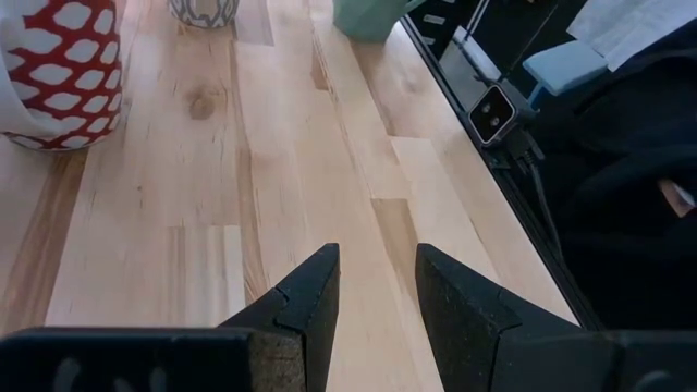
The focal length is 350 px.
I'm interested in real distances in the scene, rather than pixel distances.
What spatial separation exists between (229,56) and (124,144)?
0.14 meters

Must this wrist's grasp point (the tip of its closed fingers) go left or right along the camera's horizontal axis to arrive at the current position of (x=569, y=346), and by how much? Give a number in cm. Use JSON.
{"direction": "right", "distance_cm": 1.7}

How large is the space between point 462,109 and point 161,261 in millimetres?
318

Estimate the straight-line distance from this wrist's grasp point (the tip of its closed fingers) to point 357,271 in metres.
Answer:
0.12

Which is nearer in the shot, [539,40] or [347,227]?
[347,227]

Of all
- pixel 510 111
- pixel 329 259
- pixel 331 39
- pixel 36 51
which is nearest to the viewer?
pixel 329 259

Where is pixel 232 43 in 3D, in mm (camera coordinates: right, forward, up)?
(-112, 331, 148)

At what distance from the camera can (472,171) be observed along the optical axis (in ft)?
1.05

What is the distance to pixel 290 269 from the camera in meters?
0.21

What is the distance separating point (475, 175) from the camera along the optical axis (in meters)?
0.32

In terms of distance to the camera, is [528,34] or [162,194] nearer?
[162,194]

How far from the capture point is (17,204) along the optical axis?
184 millimetres

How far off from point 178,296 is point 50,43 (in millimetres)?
131

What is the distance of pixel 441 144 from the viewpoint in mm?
331

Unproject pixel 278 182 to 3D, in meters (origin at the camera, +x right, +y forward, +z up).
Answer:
(-0.051, 0.246, 0.012)

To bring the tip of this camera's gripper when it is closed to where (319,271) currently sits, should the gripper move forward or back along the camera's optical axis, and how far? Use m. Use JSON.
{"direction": "back", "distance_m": 0.026}

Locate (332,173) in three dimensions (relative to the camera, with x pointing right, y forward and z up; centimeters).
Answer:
(-1.4, 26.7, 1.9)

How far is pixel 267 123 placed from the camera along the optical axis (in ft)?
0.91

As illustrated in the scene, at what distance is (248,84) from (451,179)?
192 mm

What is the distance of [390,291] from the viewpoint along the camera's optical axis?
22.0 centimetres

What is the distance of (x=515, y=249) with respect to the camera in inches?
10.81

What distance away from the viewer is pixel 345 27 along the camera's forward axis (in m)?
0.40

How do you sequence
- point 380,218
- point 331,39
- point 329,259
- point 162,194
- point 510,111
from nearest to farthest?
point 329,259
point 162,194
point 380,218
point 510,111
point 331,39

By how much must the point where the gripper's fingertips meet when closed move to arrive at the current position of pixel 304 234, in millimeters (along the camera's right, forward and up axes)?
(-40, 117, -3)

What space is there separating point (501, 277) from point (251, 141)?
0.21 metres

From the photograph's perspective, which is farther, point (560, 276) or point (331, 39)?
point (331, 39)

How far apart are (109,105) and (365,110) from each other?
0.20 m
